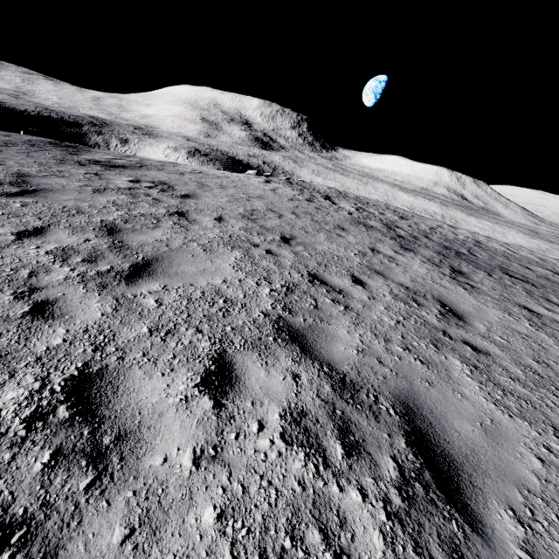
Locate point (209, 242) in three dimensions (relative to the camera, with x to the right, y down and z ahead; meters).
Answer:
(-1.49, -0.78, 5.91)

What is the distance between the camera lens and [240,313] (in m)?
3.67

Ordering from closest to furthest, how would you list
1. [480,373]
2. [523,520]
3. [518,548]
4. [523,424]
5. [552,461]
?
[518,548], [523,520], [552,461], [523,424], [480,373]

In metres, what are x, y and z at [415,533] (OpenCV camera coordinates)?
(0.87, 1.62, 1.78)

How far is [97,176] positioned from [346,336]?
917 centimetres

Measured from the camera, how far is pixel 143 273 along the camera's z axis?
4059mm

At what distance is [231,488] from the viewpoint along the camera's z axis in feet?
5.82

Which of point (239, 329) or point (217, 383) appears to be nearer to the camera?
point (217, 383)

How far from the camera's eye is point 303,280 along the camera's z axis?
5.20 metres

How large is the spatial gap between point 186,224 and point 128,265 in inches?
103

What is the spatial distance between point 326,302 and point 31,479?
3779 millimetres

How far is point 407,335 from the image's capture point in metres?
4.25

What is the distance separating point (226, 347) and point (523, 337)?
576 centimetres

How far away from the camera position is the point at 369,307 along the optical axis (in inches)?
190

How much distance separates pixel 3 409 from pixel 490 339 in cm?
636

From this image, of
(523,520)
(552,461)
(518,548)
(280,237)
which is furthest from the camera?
(280,237)

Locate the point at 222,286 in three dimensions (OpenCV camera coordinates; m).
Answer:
(-0.87, 0.10, 4.25)

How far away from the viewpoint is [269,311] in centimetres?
388

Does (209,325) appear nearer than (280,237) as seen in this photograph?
Yes

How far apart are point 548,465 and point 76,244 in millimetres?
6373

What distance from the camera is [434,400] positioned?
3.02m

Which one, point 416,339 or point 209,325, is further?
point 416,339

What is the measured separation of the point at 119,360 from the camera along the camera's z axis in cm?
251
